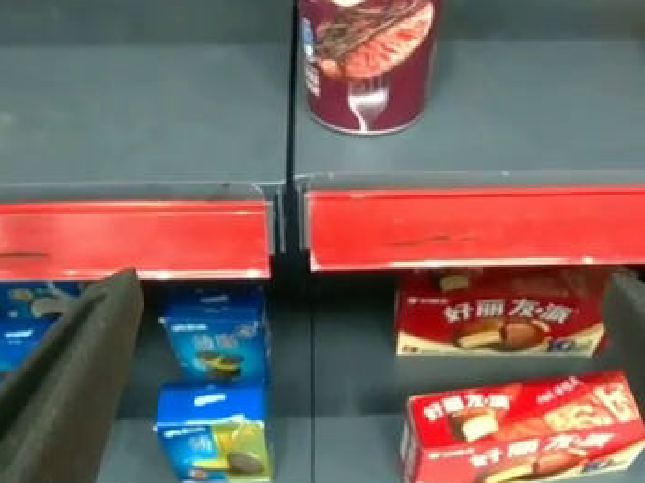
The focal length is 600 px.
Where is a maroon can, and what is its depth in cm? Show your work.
Location: (369, 52)
Opposite edges: (303, 56), (432, 56)
Span in pixels = 432 - 303 = 129 px
Actual span ≈ 6.3 cm
Distance from the camera = focal length · actual span / span in pixels = 600 · 6.3 / 129 = 29.3 cm
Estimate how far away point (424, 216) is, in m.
0.292
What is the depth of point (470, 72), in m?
0.347
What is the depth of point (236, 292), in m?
0.589
